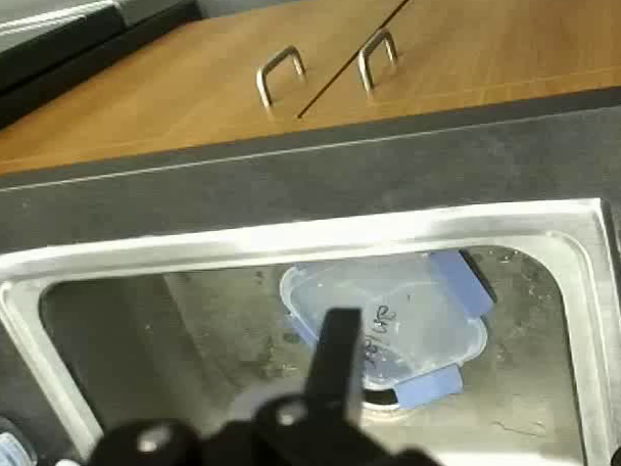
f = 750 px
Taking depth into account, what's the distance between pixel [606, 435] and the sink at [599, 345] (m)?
0.090 metres.
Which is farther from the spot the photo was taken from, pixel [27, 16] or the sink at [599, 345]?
Pixel [27, 16].
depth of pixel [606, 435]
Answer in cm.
59.8 centimetres.
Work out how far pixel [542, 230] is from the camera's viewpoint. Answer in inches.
21.2 inches.
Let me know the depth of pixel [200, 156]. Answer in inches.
25.2 inches.
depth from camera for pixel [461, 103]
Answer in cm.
68.8 centimetres.
